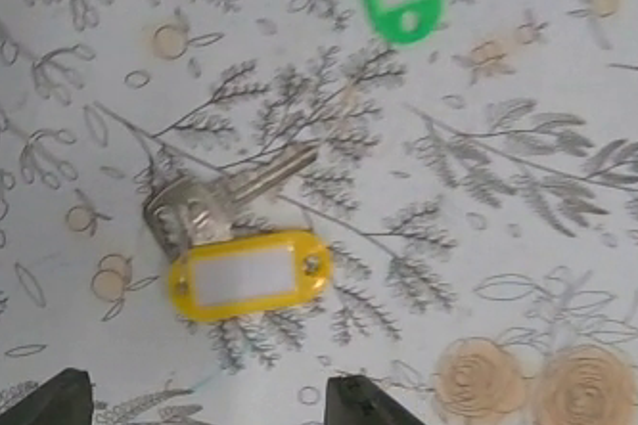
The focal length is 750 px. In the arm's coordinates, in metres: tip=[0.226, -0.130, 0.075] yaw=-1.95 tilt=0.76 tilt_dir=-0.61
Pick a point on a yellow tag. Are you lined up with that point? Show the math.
Yellow tag: at (280, 270)
Where the gripper would land if lowered vertically: (158, 333)
Offset right in the picture ≈ 0.035 m
Offset up in the picture ≈ 0.017 m
Picture right, in the arm's axes = (cos(yaw), sin(yaw)) = (cos(-1.95), sin(-1.95)) = (-0.370, -0.929)
Picture up, in the arm's axes = (-sin(yaw), cos(yaw)) = (0.929, -0.370)
Move = offset right × picture right + offset up × picture up = 0.035 × (-0.370, -0.929) + 0.017 × (0.929, -0.370) = (0.003, -0.039) m
New position = tip + move = (0.226, -0.130) + (0.003, -0.039) = (0.229, -0.169) m
Length of the move = √(0.003² + (-0.039)²) = 0.039 m
Lined up (within 0.02 m)? 0.039 ≥ 0.02, so no
